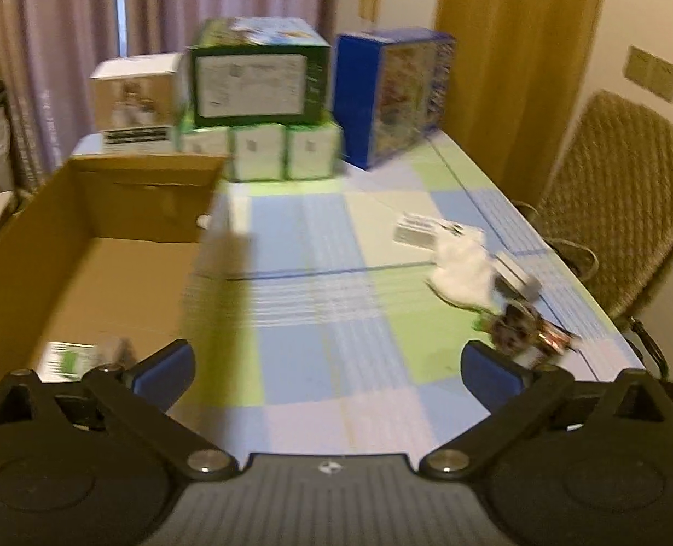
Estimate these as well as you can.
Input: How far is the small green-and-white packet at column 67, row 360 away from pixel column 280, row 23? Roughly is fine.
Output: 64 cm
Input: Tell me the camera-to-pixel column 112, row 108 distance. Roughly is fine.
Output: 53 cm
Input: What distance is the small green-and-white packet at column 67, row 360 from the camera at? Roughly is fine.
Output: 32 cm
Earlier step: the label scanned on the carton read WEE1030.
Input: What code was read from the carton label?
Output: The carton label read WEE1030.
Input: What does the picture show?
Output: A gripper is over a table with a checked cloth, with an open cardboard box on the left, several boxes at the back and small items on the right.
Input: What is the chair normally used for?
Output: Sitting on
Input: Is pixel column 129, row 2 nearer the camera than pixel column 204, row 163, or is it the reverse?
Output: Pixel column 204, row 163
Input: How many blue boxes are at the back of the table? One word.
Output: One
